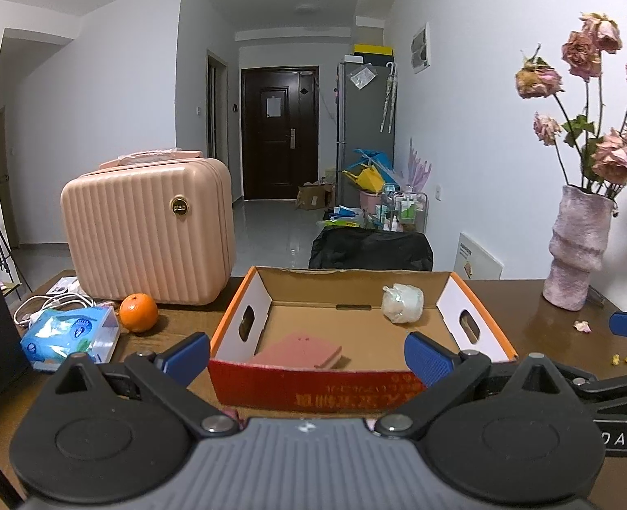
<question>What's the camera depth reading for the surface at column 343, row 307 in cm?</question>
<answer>50</answer>
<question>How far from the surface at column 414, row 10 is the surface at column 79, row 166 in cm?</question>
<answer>346</answer>
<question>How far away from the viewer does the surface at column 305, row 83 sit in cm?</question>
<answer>417</answer>
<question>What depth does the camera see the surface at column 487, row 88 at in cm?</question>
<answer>106</answer>
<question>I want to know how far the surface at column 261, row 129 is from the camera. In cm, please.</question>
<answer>445</answer>
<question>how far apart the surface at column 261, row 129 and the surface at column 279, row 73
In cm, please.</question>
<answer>96</answer>
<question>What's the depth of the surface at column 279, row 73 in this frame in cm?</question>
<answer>409</answer>
